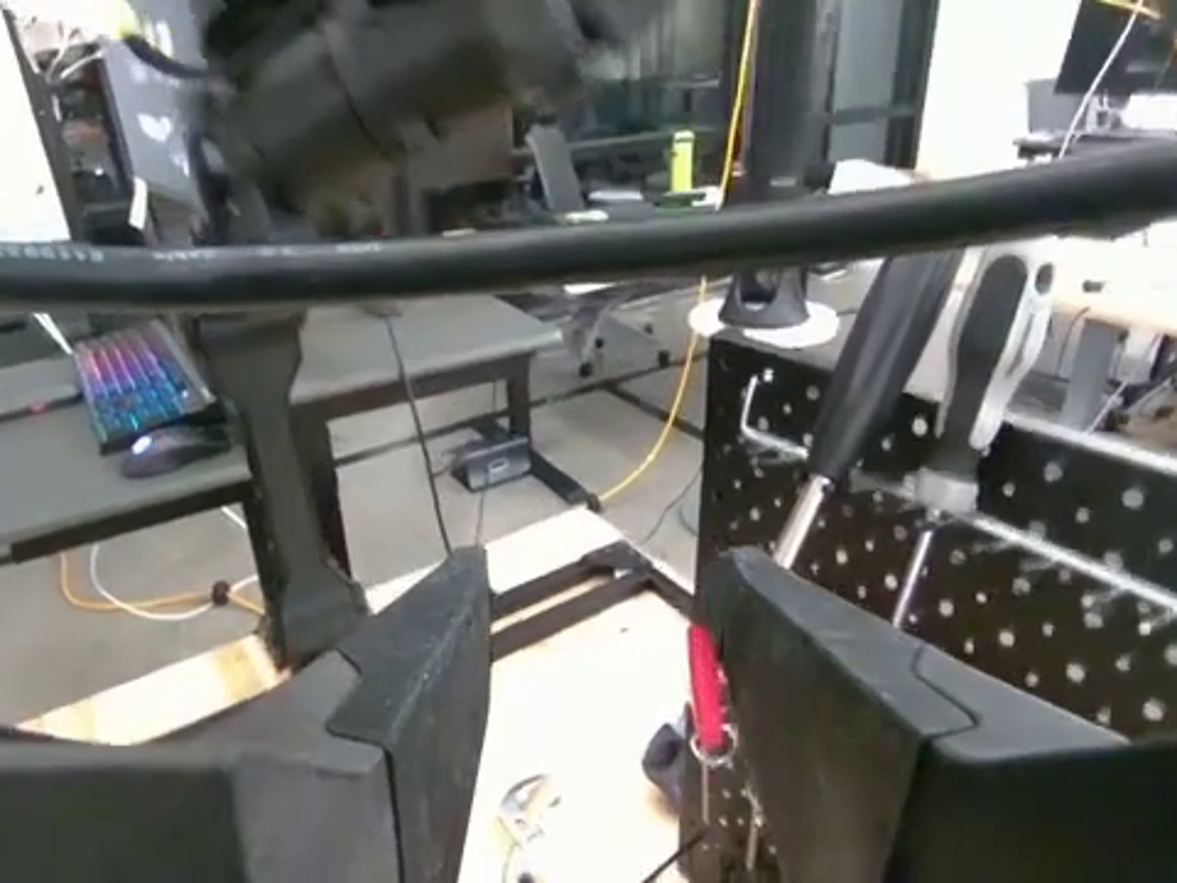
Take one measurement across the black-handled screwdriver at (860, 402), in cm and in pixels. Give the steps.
Real size ~ 2.5 cm
Edges: (829, 387), (888, 416)
Apparent size = sqrt((888 - 829)**2 + (416 - 387)**2) = 66 px
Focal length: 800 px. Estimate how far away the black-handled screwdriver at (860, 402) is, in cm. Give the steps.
Distance from the camera = focal length * real size / apparent size = 800 * 2.5 / 66 = 30.3 cm
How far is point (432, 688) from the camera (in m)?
0.068
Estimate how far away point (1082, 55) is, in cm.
274.6
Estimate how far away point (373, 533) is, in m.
2.539
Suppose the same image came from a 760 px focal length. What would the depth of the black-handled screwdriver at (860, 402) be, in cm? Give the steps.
Distance from the camera = focal length * real size / apparent size = 760 * 2.5 / 66 = 28.8 cm
